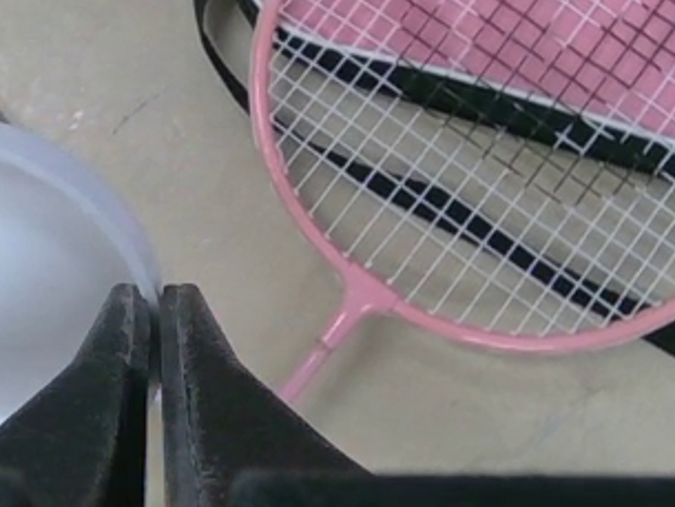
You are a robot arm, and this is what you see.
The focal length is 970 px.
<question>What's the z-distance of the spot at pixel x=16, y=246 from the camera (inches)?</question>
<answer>5.5in.</answer>
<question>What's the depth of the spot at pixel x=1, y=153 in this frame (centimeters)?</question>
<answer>The camera is 13.0cm from the spot at pixel x=1, y=153.</answer>
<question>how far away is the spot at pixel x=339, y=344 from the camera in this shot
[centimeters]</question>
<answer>Approximately 38.7cm.</answer>
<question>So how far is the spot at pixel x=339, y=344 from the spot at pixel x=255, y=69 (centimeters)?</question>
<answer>I'd say 11.2cm.</answer>
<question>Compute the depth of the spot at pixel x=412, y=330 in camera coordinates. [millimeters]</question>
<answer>Close to 390mm.</answer>
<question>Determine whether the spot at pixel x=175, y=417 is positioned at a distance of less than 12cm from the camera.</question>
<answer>Yes</answer>
